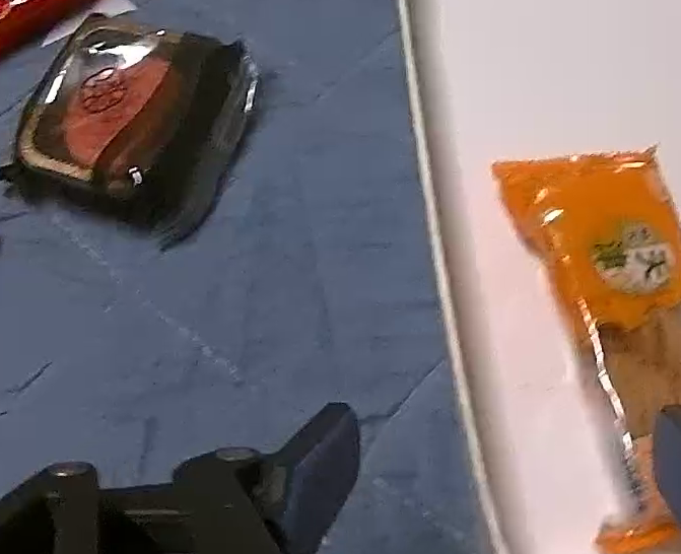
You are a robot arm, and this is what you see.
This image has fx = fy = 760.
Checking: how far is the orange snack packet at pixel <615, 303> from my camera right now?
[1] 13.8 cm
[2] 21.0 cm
[2]
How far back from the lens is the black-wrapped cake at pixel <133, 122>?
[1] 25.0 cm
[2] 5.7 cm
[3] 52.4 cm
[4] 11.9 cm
[1]
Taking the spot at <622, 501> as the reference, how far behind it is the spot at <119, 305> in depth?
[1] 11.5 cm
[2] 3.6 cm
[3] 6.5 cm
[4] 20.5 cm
[2]
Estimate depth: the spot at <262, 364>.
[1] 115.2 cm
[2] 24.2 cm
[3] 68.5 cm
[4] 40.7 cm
[2]
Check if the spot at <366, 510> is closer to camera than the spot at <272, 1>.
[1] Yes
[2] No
[1]
